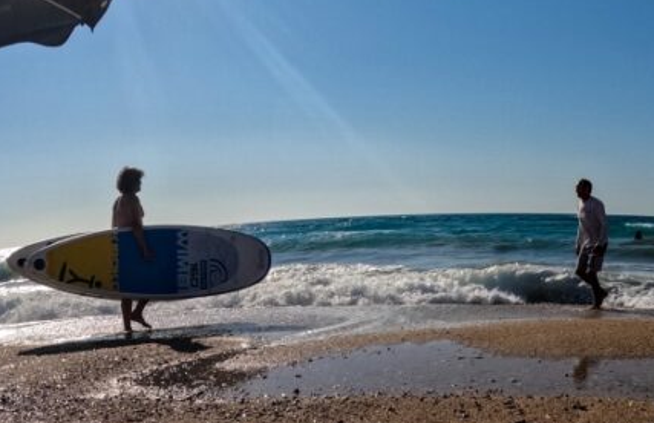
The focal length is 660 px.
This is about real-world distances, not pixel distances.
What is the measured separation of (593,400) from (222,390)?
2843 mm

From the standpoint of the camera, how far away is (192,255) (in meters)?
10.5

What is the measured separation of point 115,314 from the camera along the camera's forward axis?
11.7 m

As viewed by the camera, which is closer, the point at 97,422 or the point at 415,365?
the point at 97,422

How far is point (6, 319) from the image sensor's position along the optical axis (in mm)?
13143

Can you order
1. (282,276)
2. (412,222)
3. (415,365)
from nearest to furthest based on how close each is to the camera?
(415,365)
(282,276)
(412,222)

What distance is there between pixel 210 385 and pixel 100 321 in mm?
5650

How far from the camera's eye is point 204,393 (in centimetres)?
553

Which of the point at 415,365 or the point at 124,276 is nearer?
the point at 415,365

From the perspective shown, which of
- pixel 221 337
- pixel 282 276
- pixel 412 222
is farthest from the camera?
pixel 412 222

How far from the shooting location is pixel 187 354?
23.3 ft

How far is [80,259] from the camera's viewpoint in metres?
10.2

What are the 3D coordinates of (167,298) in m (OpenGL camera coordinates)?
(-2.35, -1.27, -10.20)

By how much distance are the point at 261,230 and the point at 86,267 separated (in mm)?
45446

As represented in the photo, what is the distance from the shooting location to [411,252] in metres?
23.2

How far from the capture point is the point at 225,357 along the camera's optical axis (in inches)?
271

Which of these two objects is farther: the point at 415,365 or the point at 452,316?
the point at 452,316

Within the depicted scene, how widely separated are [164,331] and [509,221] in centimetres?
3837

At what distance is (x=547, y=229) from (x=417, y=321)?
29.2 metres

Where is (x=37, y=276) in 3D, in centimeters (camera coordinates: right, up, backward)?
(-433, -95, -1038)

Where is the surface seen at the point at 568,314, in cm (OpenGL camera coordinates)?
(330, -140, -903)

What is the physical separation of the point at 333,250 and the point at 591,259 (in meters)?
17.4

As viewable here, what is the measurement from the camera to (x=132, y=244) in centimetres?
1009
